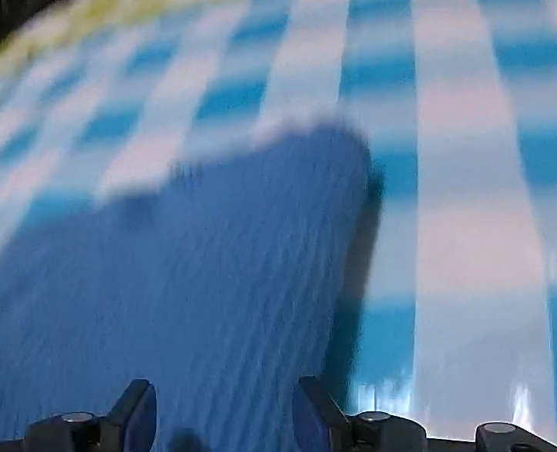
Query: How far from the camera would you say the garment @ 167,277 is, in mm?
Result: 226 mm
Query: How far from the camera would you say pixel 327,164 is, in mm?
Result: 268 mm
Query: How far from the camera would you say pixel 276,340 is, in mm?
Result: 202 mm
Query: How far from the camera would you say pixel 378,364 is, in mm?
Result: 222 mm
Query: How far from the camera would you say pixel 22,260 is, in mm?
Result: 269 mm
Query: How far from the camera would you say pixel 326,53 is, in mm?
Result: 418 mm
